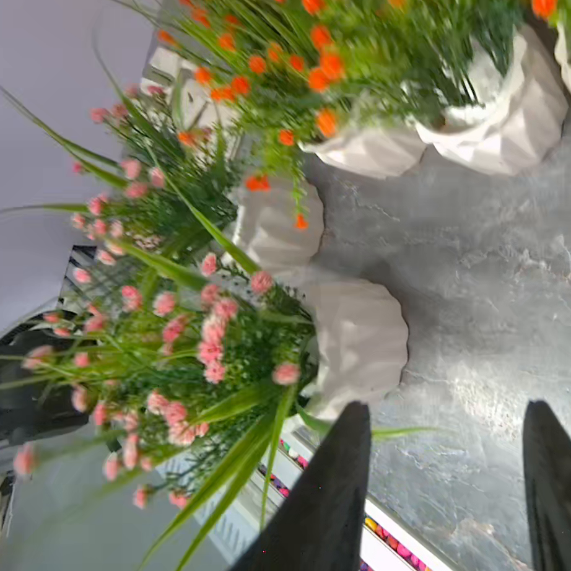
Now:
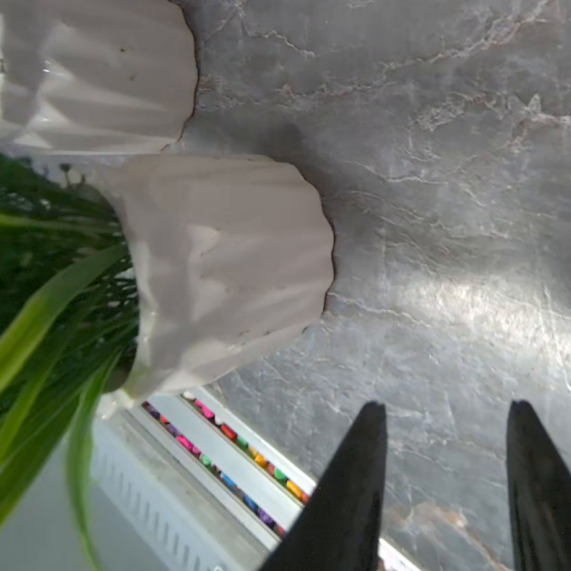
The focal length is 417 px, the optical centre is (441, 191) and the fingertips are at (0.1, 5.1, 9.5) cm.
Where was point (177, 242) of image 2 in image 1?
[335, 329]
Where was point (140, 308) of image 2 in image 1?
[319, 364]
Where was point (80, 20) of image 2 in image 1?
[274, 204]
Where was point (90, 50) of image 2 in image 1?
[277, 220]
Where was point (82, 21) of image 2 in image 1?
[275, 204]
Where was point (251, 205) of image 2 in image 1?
[367, 311]
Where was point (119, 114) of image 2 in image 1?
[283, 254]
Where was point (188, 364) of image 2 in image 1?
[334, 401]
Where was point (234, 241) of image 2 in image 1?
[361, 330]
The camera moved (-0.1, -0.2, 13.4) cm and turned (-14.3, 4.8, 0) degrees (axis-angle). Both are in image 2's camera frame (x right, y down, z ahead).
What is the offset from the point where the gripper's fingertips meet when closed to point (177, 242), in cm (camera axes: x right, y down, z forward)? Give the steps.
Same point in image 1: (335, 329)
Lens distortion: small
Without the rotation = (335, 329) rotated by (14.3, -4.8, 0) degrees = (303, 222)
Shift in x = 303 - 177 = 126 px
Pixels from centre = 303 - 441 = -138 px
Depth = (focal length * move right - pixels from centre * move ahead) / shift = (417 * (-0.1) - (-138) * 13.4) / 126 = (-41.7 - (-1849.2)) / 126 = 1807.5 / 126 = 14.3 cm
Right of the camera: about -9.1 cm
Down from the camera: about 1.6 cm
From the fingertips = (right, down, depth) - fingertips = (-9.1, 1.6, 14.3) - (0.1, 5.1, 9.5) = (-9.2, -3.5, 4.8) cm
Between the fingers? no
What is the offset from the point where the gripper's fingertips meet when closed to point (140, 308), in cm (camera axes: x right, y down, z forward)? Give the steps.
Same point in image 1: (319, 364)
Lens distortion: small
Without the rotation = (319, 364) rotated by (14.3, -4.8, 0) degrees = (290, 254)
Shift in x = 290 - 140 = 150 px
Pixels from centre = 290 - 441 = -151 px
Depth = (focal length * move right - pixels from centre * move ahead) / shift = (417 * (-0.1) - (-151) * 13.4) / 150 = (-41.7 - (-2023.4)) / 150 = 1981.7 / 150 = 13.2 cm
Right of the camera: about -9.6 cm
Down from the camera: about 3.4 cm
From the fingertips = (right, down, depth) - fingertips = (-9.6, 3.4, 13.2) - (0.1, 5.1, 9.5) = (-9.7, -1.7, 3.7) cm
Between the fingers? no
